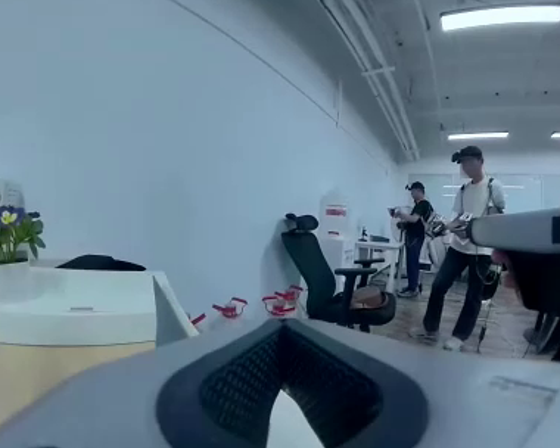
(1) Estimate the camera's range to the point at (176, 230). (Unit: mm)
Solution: 1038mm.
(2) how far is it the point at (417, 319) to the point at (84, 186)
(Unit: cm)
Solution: 290.9cm.
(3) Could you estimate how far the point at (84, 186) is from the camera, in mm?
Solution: 701mm.
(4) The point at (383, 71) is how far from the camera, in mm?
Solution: 1967mm.
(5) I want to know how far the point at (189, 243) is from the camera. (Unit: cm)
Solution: 110.3cm.
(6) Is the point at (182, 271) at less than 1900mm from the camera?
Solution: Yes.
